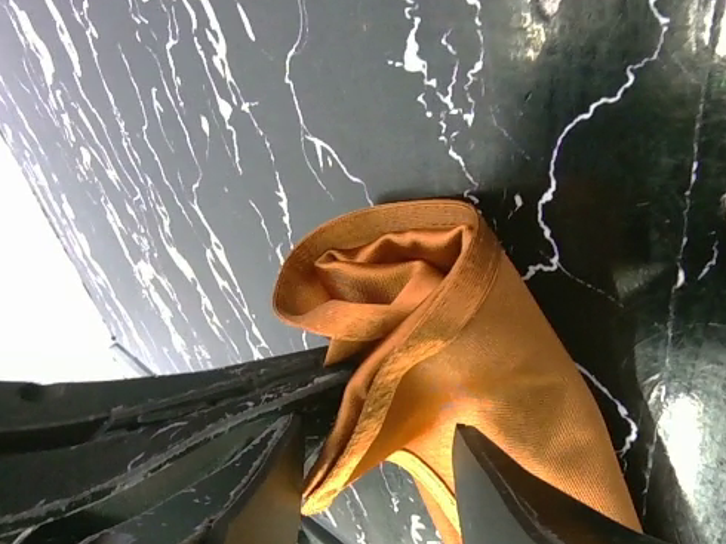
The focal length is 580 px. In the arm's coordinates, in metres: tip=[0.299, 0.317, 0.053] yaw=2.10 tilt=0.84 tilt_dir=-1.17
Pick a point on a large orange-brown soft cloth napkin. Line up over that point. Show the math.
Large orange-brown soft cloth napkin: pixel (411, 285)
Where the gripper would land: (401, 412)
Error right in the picture ≈ -0.010 m
Error up in the picture ≈ 0.030 m
Picture right, in the arm's axes = (cos(yaw), sin(yaw)) = (cos(2.10), sin(2.10)) = (-0.505, 0.863)
Picture up, in the arm's axes = (-sin(yaw), cos(yaw)) = (-0.863, -0.505)
Move = error right × picture right + error up × picture up = -0.010 × (-0.505, 0.863) + 0.030 × (-0.863, -0.505) = (-0.021, -0.024) m
New position = tip + move = (0.299, 0.317) + (-0.021, -0.024) = (0.278, 0.293) m
Length of the move = √((-0.021)² + (-0.024)²) = 0.032 m
Lined up already (within 0.02 m)? 0.032 ≥ 0.02, so no
